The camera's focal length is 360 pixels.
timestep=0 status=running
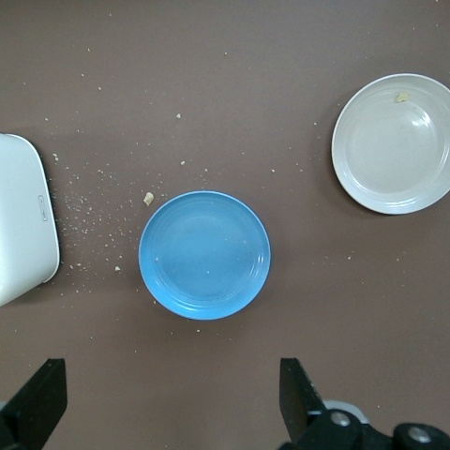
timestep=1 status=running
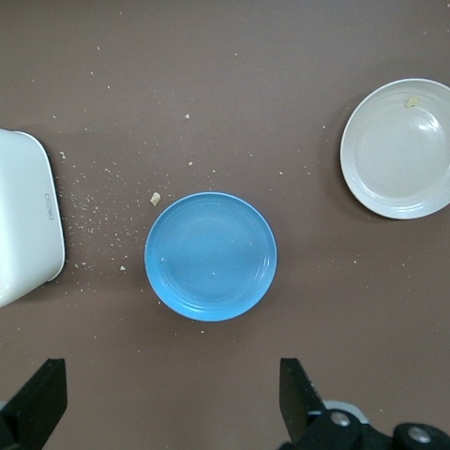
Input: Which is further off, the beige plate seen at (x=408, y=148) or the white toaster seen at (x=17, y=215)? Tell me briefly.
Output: The beige plate is more distant.
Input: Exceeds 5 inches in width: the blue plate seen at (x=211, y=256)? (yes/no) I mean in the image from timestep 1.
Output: yes
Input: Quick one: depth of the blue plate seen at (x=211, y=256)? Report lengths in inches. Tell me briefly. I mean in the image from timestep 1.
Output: Estimated at 22.3 inches.
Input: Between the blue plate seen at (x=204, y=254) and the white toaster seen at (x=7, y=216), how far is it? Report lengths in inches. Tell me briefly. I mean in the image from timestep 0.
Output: Straight line: 11.0 inches.
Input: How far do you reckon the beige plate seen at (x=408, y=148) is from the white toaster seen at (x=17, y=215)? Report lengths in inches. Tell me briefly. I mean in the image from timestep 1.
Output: About 21.5 inches apart.
